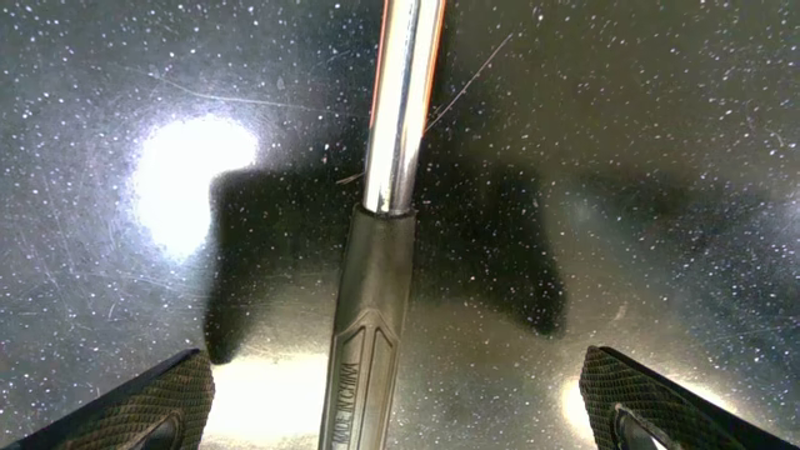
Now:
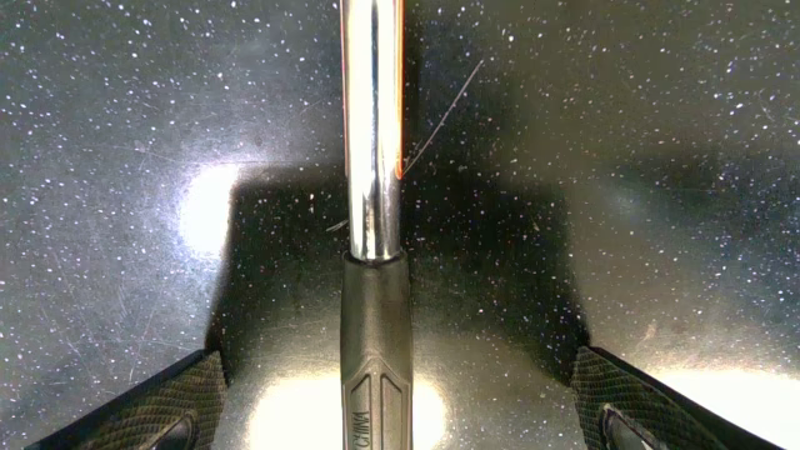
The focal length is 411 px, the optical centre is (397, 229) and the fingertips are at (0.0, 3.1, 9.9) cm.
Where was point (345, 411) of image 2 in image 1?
[333, 362]
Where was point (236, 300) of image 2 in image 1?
[234, 244]
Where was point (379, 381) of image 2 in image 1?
[373, 334]
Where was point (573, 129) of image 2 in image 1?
[582, 114]
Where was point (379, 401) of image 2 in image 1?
[370, 354]
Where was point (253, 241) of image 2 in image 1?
[260, 185]
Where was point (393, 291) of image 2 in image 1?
[400, 247]
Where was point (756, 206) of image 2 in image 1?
[727, 207]
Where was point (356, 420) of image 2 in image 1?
[345, 371]
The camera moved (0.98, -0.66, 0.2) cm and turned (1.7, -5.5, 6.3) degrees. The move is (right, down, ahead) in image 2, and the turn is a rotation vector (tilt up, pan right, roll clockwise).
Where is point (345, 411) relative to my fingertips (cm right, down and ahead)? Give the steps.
Match in image 1: (333, 362)
Lens distortion: small
With the camera's turn undone = (333, 362) rotated by (-1.7, 5.5, -6.3) degrees = (388, 378)
Shift in x = 388 − 345 = 43 px
Pixels from centre = 388 − 397 = -9 px
Depth = (focal length × move right − pixels from centre × move ahead) ÷ shift = (411 × 0.98 − (-9) × 0.2) ÷ 43 = (402.78 − (-1.8)) ÷ 43 = 404.58 ÷ 43 = 9.4 cm
Right of the camera = (x − centre x) × depth ÷ focal length = (345 − 397) × 9.4 ÷ 411 = -1.2 cm
Down from the camera = (y − centre y) × depth ÷ focal length = (411 − 229) × 9.4 ÷ 411 = 4.2 cm
From the fingertips = (right, down, depth) − fingertips = (-1.2, 4.2, 9.4) − (0.0, 3.1, 9.9) = (-1.2, 1.1, -0.5) cm
Between the fingers? yes
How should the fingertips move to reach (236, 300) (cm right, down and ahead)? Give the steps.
Match in image 1: (234, 244)
Lens distortion: small
With the camera's turn undone = (234, 244) rotated by (-1.7, 5.5, -6.3) degrees = (281, 271)
Shift in x = 281 − 236 = 45 px
Pixels from centre = 281 − 397 = -116 px
Depth = (focal length × move right − pixels from centre × move ahead) ÷ shift = (411 × 0.98 − (-116) × 0.2) ÷ 45 = (402.78 − (-23.2)) ÷ 45 = 425.98 ÷ 45 = 9.5 cm
Right of the camera = (x − centre x) × depth ÷ focal length = (236 − 397) × 9.5 ÷ 411 = -3.7 cm
Down from the camera = (y − centre y) × depth ÷ focal length = (300 − 229) × 9.5 ÷ 411 = 1.6 cm
From the fingertips = (right, down, depth) − fingertips = (-3.7, 1.6, 9.5) − (0.0, 3.1, 9.9) = (-3.7, -1.5, -0.4) cm
Between the fingers? maybe
